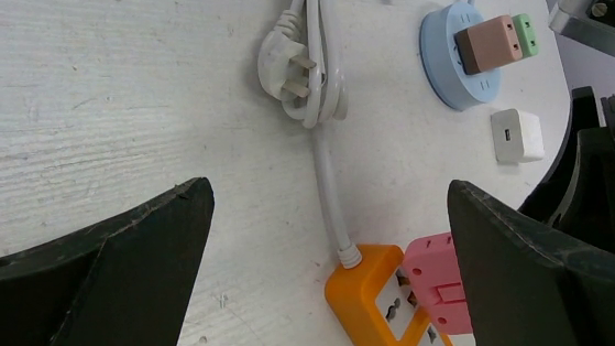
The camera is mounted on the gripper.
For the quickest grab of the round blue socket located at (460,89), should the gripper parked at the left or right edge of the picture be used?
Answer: right
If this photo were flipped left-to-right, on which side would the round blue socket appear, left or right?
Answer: left
